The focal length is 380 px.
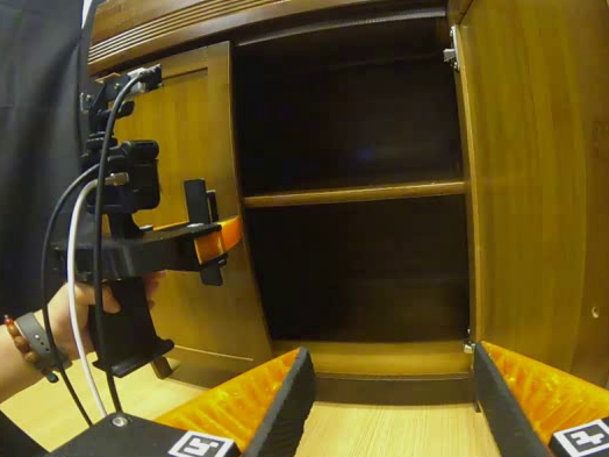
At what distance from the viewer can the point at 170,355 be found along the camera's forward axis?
0.618 meters

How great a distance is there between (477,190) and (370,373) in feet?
1.094

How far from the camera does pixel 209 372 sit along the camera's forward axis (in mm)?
695

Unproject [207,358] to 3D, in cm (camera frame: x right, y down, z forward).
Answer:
(-17.0, 25.0, 58.3)

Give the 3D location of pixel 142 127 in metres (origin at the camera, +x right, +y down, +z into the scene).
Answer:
(-0.246, -0.156, 0.496)

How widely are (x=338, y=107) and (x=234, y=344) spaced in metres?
0.591

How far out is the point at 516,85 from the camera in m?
0.186

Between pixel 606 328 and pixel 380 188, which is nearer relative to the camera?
pixel 606 328

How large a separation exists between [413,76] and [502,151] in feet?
1.872

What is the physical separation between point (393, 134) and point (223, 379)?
0.675m

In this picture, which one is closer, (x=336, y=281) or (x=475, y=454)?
(x=475, y=454)

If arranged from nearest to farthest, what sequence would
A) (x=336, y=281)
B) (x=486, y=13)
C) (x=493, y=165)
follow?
(x=486, y=13) < (x=493, y=165) < (x=336, y=281)

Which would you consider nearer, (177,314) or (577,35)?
(577,35)

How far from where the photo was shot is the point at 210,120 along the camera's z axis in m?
0.457

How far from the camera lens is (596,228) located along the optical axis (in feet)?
0.378

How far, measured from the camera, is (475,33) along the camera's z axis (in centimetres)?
25.0

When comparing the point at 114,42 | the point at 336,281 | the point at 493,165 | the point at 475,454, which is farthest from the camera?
the point at 336,281

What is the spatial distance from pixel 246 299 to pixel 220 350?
13.9 centimetres

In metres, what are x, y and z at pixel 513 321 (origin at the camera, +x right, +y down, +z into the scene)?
(0.156, 0.088, 0.249)

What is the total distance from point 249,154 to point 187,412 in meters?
0.429

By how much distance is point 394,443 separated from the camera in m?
0.431

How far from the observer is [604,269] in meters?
0.110

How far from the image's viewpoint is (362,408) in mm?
530
